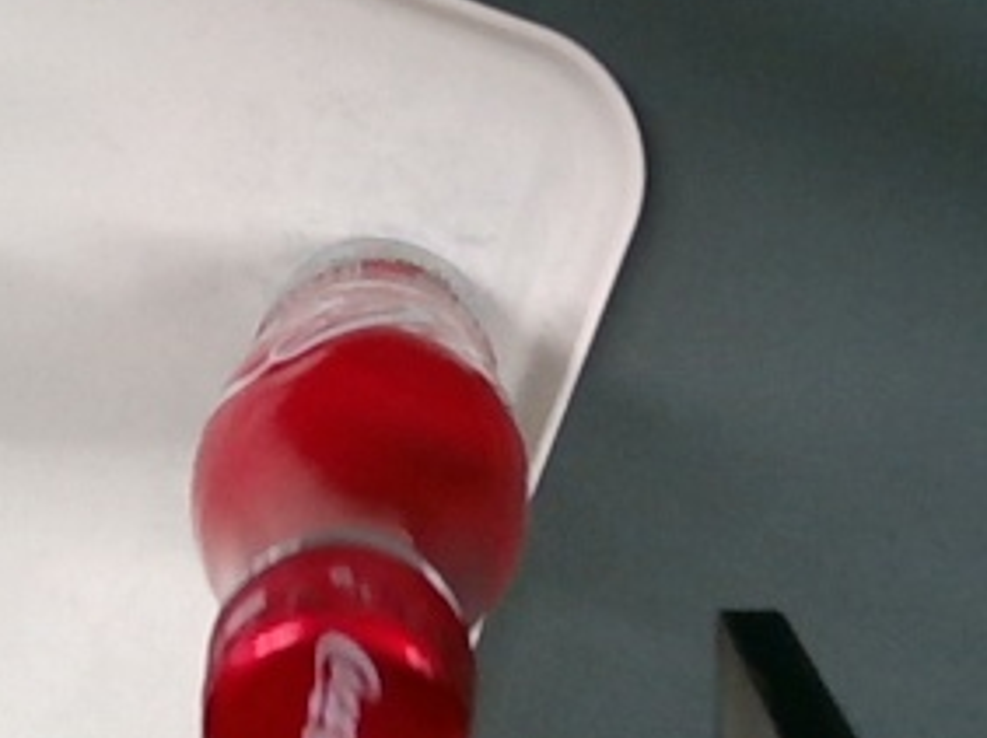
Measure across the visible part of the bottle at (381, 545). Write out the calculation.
True span ≈ 4.8 cm
Opposite edges: (201, 545), (519, 545)
Span in the image = 519 − 201 = 318 px
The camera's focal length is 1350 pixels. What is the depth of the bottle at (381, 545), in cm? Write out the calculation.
Distance from the camera = focal length × true span / span in the image = 1350 × 4.8 / 318 = 20.4 cm
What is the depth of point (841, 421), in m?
0.322
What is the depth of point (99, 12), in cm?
31.0
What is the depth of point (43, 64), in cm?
31.0
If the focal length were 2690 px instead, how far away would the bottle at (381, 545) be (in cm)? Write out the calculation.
Distance from the camera = focal length × true span / span in the image = 2690 × 4.8 / 318 = 40.6 cm
